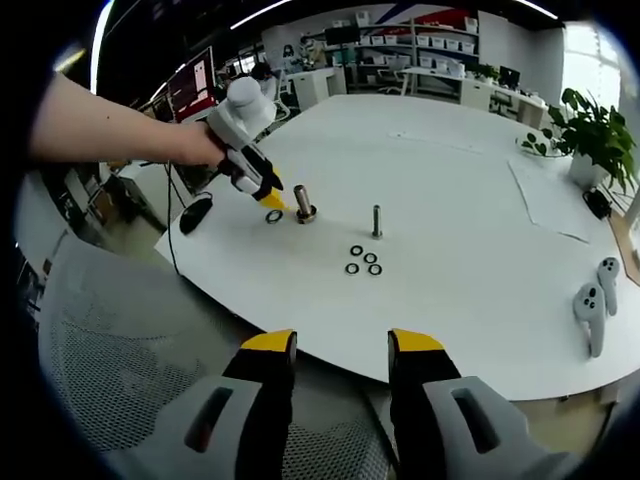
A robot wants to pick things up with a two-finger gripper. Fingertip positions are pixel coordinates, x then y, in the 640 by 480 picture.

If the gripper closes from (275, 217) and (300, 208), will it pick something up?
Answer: No

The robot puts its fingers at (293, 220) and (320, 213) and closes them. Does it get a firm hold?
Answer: No

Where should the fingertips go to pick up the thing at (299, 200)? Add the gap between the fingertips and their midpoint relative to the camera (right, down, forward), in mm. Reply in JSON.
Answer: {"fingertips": [[293, 207], [314, 199]], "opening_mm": 39, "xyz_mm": [-48, -61, 346]}

